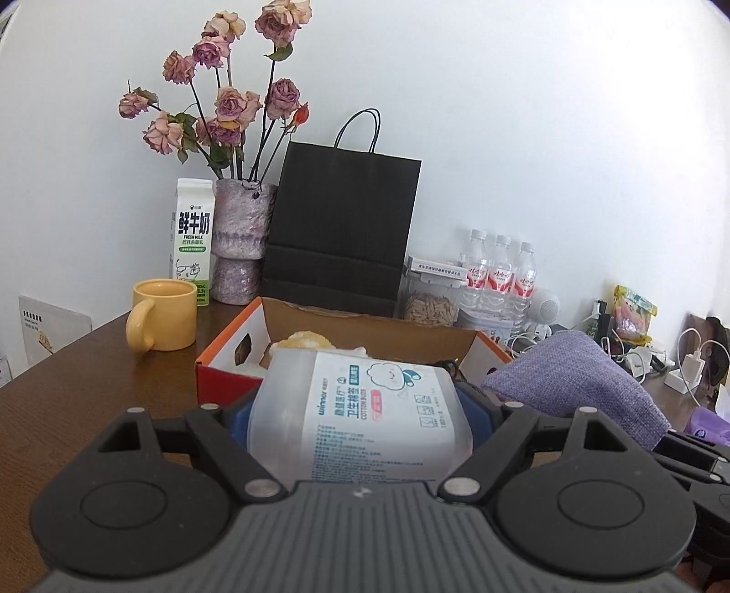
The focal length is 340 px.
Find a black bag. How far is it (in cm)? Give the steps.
Pixel: (341, 223)
Opposite edges: (276, 196), (410, 219)
Span in the image = √((410 - 276)² + (219 - 196)²) = 136 px
Physical span ≈ 24.8 cm
Distance from the camera = focal length · physical span / span in the image = 340 · 24.8 / 136 = 62.0 cm
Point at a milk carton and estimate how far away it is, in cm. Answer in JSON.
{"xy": [191, 227], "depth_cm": 53.9}
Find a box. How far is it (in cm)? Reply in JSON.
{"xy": [232, 377], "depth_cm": 24.8}
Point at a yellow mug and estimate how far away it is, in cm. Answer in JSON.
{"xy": [163, 318], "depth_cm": 38.1}
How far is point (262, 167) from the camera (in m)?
0.654
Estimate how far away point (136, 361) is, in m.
0.353
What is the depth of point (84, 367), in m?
0.301
